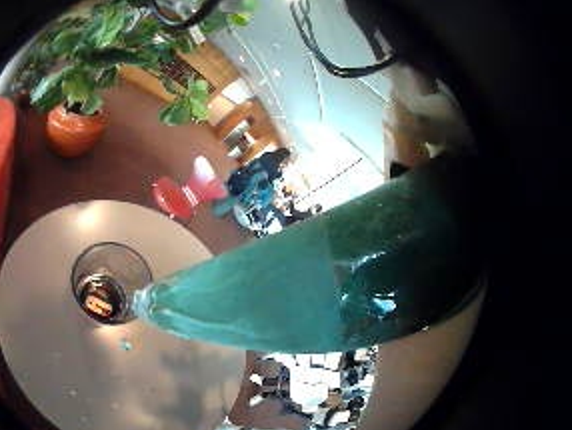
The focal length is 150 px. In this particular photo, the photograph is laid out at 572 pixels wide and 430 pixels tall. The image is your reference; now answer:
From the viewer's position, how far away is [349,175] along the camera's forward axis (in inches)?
155.20

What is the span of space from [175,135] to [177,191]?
102.90 inches

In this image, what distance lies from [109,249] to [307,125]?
17.001 feet

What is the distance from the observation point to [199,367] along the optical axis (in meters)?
0.267

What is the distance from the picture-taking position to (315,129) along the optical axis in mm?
4196

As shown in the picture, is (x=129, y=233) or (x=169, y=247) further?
(x=169, y=247)

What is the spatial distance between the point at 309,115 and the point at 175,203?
4272 millimetres

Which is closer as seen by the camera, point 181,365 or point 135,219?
point 181,365

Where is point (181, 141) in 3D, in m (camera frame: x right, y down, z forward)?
(-2.195, -1.808, 2.658)

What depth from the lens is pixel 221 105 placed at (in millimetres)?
5277

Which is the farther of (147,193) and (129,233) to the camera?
(147,193)

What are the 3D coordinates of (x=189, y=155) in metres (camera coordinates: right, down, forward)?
(-1.913, -1.357, 2.601)

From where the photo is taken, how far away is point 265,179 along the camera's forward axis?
242.9cm

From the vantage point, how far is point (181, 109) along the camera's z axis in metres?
1.038

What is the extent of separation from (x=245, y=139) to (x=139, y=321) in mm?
7236

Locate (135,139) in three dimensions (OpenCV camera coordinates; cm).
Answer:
(-203.8, -126.7, 131.6)

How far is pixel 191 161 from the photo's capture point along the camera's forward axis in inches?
100.05

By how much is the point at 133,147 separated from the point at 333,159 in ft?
15.416

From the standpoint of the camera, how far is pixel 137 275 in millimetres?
139

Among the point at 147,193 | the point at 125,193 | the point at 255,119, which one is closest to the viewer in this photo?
the point at 125,193

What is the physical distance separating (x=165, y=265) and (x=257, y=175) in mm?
2096

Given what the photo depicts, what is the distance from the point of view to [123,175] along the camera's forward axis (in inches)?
36.12

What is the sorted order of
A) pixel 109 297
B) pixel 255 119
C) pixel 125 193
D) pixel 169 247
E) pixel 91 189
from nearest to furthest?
pixel 109 297 < pixel 169 247 < pixel 91 189 < pixel 125 193 < pixel 255 119
